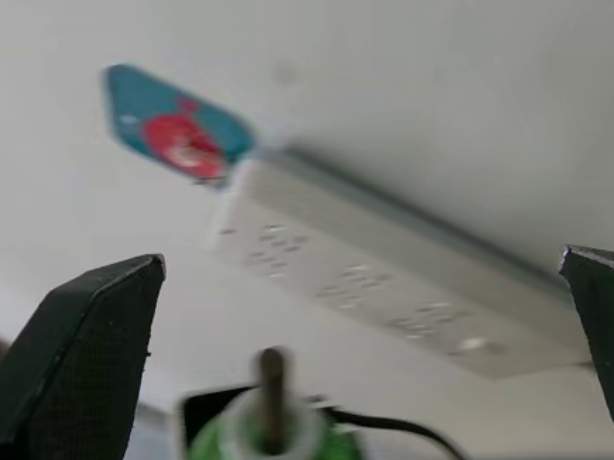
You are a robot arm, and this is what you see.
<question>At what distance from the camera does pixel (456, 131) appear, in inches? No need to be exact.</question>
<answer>approximately 8in</answer>
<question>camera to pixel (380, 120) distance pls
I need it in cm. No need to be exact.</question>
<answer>approximately 21cm</answer>
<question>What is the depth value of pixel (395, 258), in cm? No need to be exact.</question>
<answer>approximately 23cm</answer>
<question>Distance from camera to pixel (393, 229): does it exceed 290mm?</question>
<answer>no</answer>
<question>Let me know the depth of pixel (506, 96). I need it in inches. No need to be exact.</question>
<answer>approximately 7in</answer>
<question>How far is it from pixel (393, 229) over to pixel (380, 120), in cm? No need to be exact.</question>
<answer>approximately 5cm</answer>
